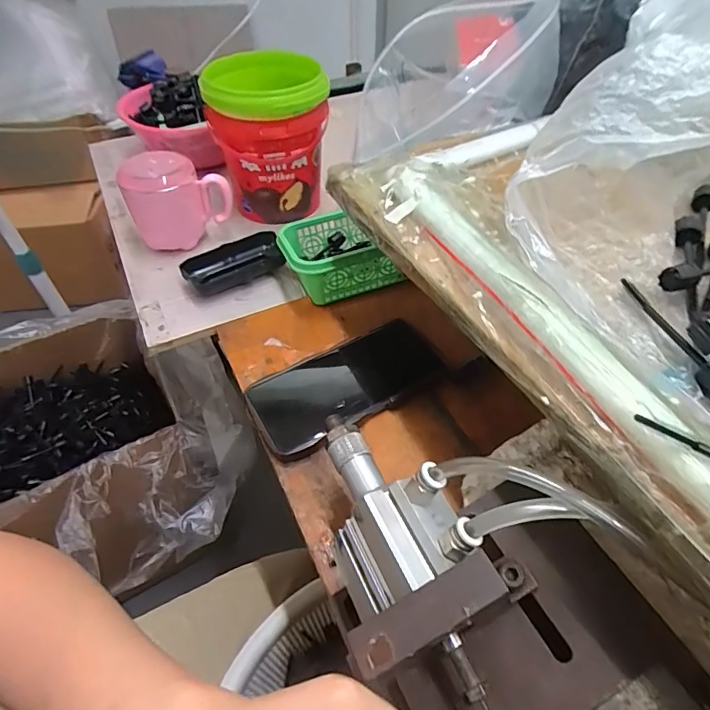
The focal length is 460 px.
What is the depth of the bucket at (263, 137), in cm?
55.5
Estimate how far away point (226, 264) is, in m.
0.49
